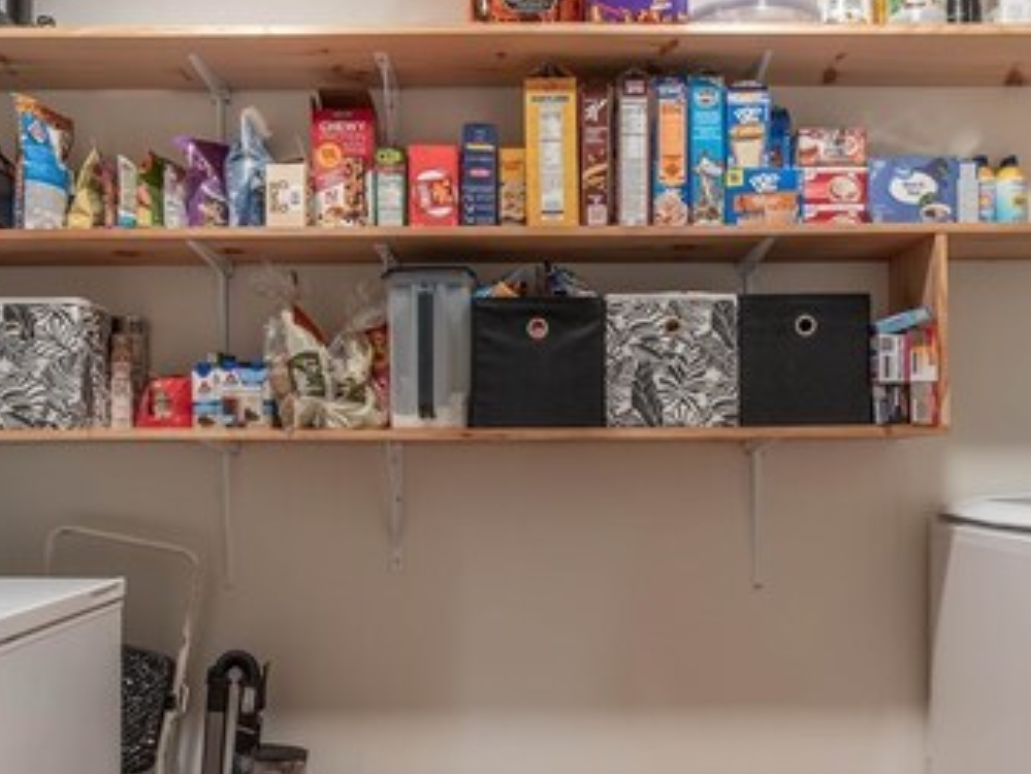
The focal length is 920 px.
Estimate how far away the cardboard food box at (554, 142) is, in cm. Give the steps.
Endpoints: (551, 76), (550, 226)
Actual size ≈ 29.6 cm
Apparent size = √((551 - 550)² + (226 - 76)²) = 150 px
Depth = focal length · actual size / apparent size = 920 · 29.6 / 150 = 181.5 cm
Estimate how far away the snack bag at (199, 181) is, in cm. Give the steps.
Endpoints: (201, 138), (203, 227)
Actual size ≈ 18.4 cm
Apparent size = √((203 - 201)² + (227 - 138)²) = 89 px
Depth = focal length · actual size / apparent size = 920 · 18.4 / 89 = 190.2 cm
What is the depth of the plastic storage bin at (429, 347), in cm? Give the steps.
Endpoints: (430, 265), (430, 429)
Actual size ≈ 32.7 cm
Apparent size = 429 - 265 = 164 px
Depth = focal length · actual size / apparent size = 920 · 32.7 / 164 = 183.4 cm
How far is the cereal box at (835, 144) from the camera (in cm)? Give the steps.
Endpoints: (794, 147), (868, 147)
Actual size ≈ 15.2 cm
Apparent size = 868 - 794 = 74 px
Depth = focal length · actual size / apparent size = 920 · 15.2 / 74 = 189.0 cm
